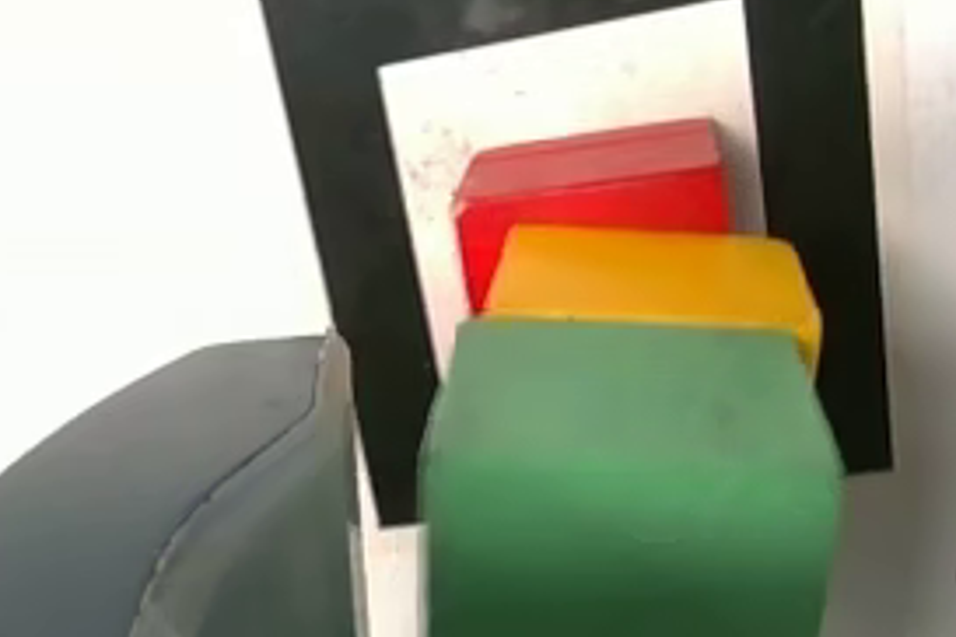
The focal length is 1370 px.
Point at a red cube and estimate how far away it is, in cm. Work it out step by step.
Position in the image: (642, 176)
Edge pixels: (457, 236), (722, 187)
Size in the image = sqrt((722 - 457)^2 + (236 - 187)^2) = 269 px
Actual size ≈ 3.9 cm
Depth = focal length * actual size / size in the image = 1370 * 3.9 / 269 = 19.9 cm
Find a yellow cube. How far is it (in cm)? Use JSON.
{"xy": [558, 267], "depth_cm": 18.5}
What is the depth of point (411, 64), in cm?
23.6
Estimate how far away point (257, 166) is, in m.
0.25
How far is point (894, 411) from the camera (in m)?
0.25
